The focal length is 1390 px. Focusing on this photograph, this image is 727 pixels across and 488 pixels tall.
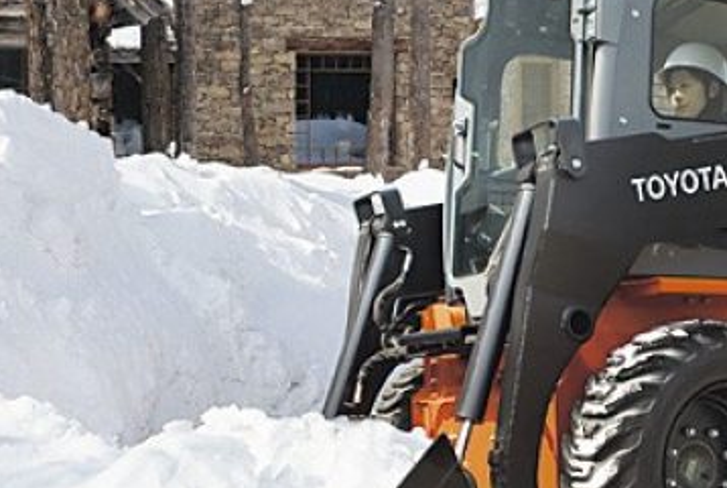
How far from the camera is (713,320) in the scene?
4.80 meters

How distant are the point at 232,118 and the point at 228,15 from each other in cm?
179

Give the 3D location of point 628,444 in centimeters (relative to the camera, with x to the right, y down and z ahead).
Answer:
(83, 63, 427)

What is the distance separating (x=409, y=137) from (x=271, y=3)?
3380mm

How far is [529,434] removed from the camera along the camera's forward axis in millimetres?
4345

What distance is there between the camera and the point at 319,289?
32.8ft

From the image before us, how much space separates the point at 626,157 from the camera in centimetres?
454

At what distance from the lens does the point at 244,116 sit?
23618 millimetres

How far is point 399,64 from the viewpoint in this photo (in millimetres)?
25217

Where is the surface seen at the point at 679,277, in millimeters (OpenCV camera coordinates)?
(1122, 118, 4861)

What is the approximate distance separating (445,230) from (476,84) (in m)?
0.61

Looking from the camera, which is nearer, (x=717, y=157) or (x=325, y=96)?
(x=717, y=157)

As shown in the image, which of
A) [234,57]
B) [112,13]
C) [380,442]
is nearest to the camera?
[380,442]

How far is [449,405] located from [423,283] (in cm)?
84

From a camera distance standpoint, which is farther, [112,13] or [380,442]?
[112,13]

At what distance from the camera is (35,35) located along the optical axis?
17.1 metres

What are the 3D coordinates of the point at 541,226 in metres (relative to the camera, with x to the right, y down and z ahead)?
(0.56, -0.06, 4.38)

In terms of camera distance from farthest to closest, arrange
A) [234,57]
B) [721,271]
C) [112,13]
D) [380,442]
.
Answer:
[234,57] > [112,13] > [721,271] > [380,442]

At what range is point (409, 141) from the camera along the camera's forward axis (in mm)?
24547

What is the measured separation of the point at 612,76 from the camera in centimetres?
481

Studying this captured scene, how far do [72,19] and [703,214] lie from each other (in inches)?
361

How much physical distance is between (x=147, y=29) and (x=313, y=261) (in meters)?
12.7

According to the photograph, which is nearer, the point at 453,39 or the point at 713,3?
the point at 713,3
